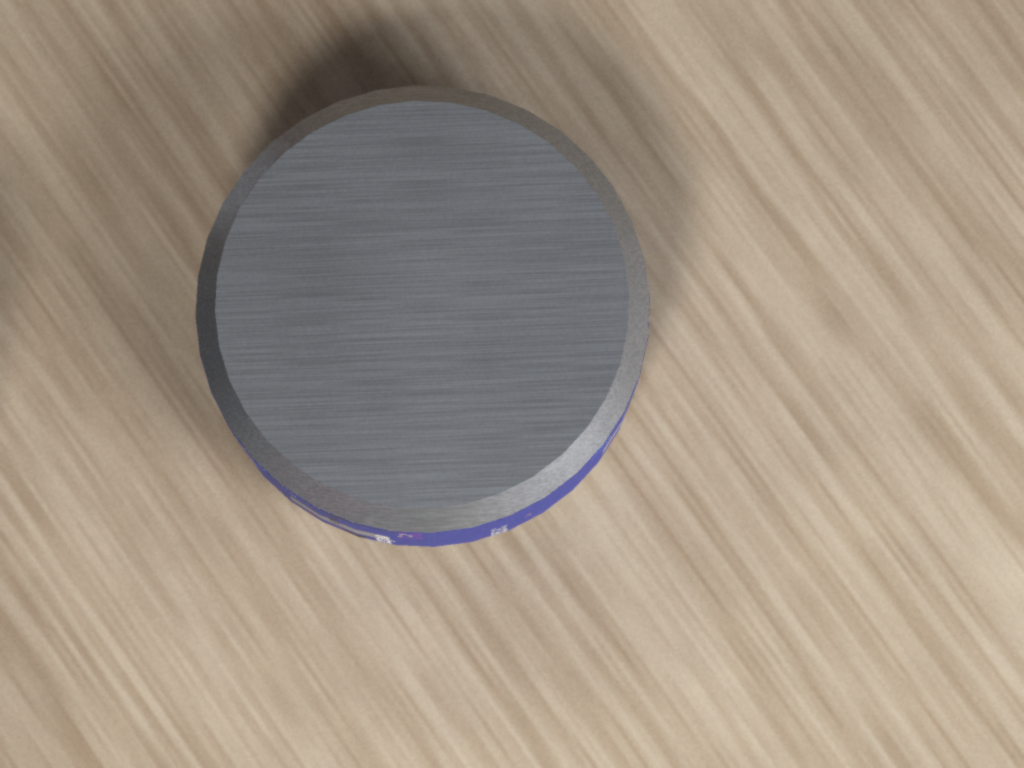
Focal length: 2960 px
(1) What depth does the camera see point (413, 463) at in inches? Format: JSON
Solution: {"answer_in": 21.5}
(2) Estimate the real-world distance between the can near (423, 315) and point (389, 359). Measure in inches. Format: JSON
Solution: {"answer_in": 0.4}
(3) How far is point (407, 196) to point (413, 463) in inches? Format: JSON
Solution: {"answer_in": 2.0}
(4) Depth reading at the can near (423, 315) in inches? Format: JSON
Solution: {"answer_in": 21.6}
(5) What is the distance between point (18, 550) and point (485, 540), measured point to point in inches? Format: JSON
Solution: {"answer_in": 3.6}
